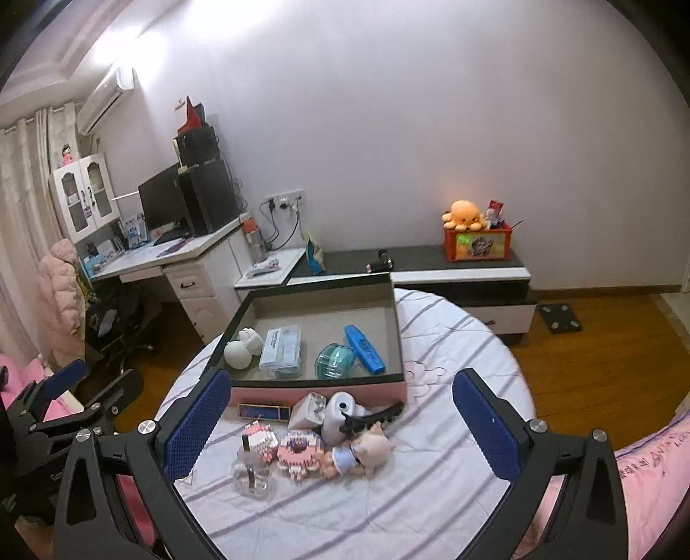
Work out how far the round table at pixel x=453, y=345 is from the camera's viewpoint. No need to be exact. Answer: About 37 cm.
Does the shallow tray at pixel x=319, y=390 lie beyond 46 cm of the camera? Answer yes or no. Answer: No.
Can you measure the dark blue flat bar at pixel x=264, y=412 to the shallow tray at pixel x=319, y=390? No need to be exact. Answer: About 9 cm.
